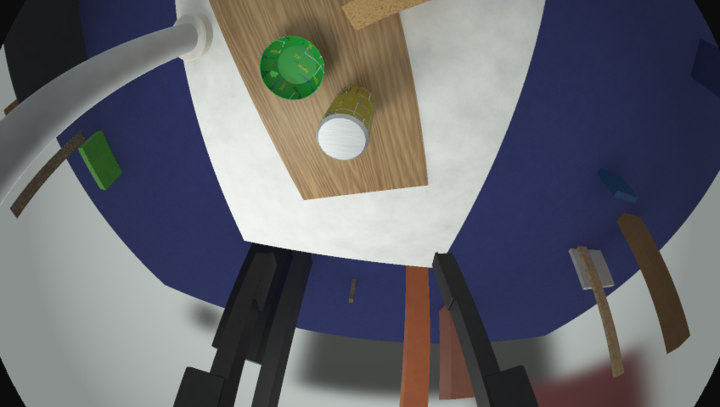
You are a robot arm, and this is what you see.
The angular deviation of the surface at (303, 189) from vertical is 88 degrees.
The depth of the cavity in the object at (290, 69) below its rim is 0.026 m.
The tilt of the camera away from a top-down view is 45 degrees.
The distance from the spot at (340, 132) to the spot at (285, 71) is 0.166 m.
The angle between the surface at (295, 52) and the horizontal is 0 degrees.
